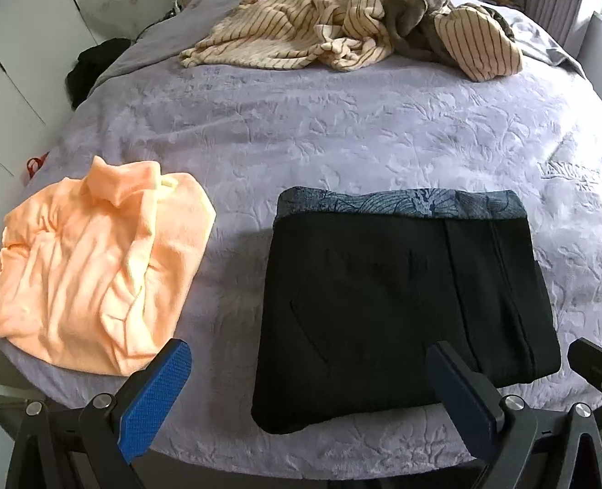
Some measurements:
If you stretched a string from the spot at pixel 342,187 straight to the spot at pixel 517,304, how long would it be, in inches? No need to be exact. Tell me briefly.
About 9 inches, straight-line.
Is the spot at pixel 145,81 nearer than 9 inches to the camera or not? (Y/N)
N.
The spot at pixel 517,304 — depth, in inches? No need to be exact. Tell me briefly.
I'd estimate 8 inches.
Is the spot at pixel 259,461 farther from the camera than the spot at pixel 403,188, or is it the other way around? Tell me briefly.
The spot at pixel 403,188, I'd say.
How much distance separates the camera from the spot at pixel 176,39, in inches? No need to be exact. Tell me briefly.
I'd say 27 inches.
Please determine whether the spot at pixel 342,187 is closer to the camera than the spot at pixel 464,335. (Y/N)
N.
how far between the spot at pixel 176,39 and the spot at pixel 464,335
Use inches. No need to be exact. Tell me briefly.
I'd say 41 inches.
